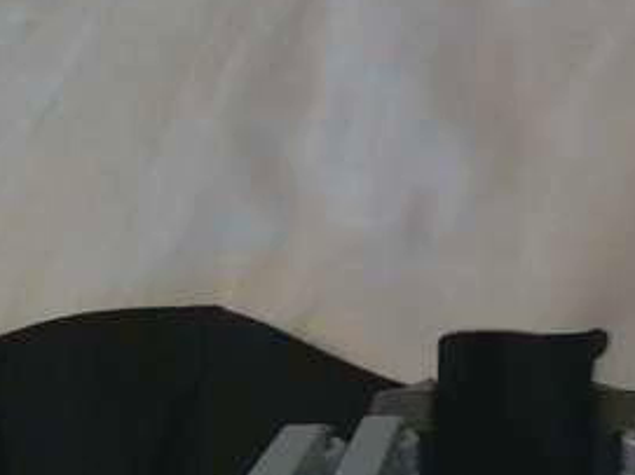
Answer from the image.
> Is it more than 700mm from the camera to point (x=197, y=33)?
No.
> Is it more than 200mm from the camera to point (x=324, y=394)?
Yes.
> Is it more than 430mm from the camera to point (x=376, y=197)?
No.
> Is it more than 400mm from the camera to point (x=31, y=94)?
Yes.
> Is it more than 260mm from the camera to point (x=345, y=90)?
Yes.
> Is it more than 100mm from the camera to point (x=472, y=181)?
Yes.
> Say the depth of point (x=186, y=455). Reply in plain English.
280mm from the camera.
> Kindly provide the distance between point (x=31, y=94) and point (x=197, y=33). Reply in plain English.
Close to 115mm.
